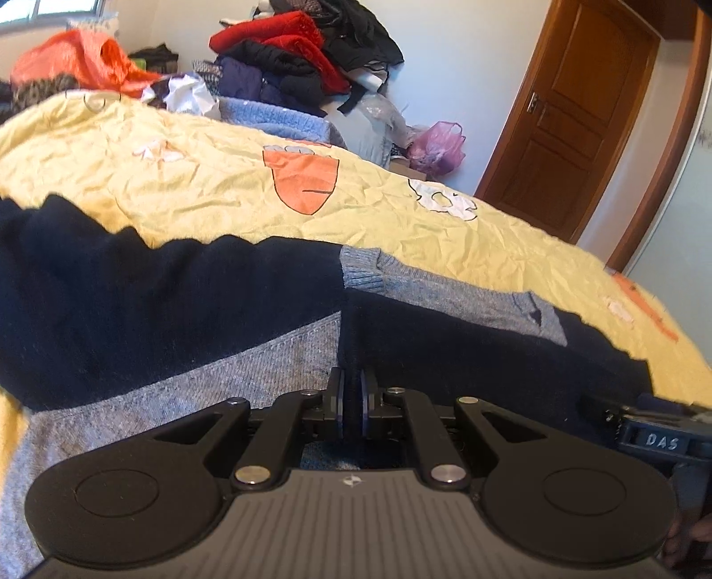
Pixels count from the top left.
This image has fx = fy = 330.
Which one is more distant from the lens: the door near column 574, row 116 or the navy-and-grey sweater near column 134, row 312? door
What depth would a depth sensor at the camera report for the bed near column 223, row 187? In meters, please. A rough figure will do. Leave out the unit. 0.27
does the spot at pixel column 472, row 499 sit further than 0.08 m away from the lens No.
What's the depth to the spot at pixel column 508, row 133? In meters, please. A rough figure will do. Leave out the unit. 1.76
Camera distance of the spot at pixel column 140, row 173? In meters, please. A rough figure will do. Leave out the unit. 0.24
